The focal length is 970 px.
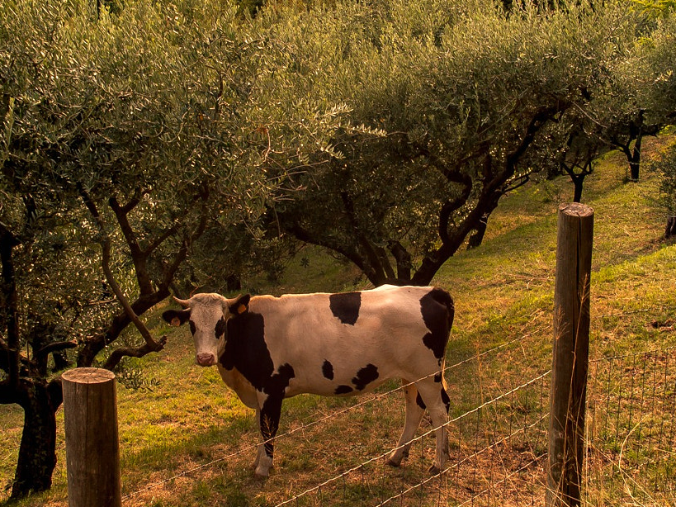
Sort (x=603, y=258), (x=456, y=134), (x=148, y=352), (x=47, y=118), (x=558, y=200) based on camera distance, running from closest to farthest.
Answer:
(x=47, y=118)
(x=148, y=352)
(x=456, y=134)
(x=603, y=258)
(x=558, y=200)

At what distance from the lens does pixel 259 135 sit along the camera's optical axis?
12.5m

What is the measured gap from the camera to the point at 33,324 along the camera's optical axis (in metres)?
12.7

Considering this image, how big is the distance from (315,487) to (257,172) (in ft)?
16.1

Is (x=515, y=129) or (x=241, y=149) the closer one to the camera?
(x=241, y=149)

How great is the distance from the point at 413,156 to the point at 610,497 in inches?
506

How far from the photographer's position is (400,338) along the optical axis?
1189 centimetres

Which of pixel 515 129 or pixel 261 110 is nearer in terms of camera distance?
pixel 261 110

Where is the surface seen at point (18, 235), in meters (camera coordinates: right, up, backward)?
(-3.62, 0.21, -10.89)

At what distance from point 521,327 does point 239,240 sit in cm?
653

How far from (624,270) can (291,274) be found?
11.2 meters

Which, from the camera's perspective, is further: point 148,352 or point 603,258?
point 603,258

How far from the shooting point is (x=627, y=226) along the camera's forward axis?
87.9 feet

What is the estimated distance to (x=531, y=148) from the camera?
67.6 ft

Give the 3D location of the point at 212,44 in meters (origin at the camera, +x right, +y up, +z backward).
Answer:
(-1.61, 2.68, -12.14)

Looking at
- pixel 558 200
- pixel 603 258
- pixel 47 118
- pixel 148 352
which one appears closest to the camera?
pixel 47 118

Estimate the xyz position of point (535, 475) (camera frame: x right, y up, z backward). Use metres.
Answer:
(1.97, -2.19, -9.94)

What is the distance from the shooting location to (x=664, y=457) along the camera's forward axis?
28.3 feet

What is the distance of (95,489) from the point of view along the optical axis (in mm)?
4223

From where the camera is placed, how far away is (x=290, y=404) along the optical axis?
1571 centimetres

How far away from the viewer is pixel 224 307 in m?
11.5

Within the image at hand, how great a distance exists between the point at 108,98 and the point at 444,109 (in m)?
8.97

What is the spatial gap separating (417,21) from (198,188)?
1200 centimetres
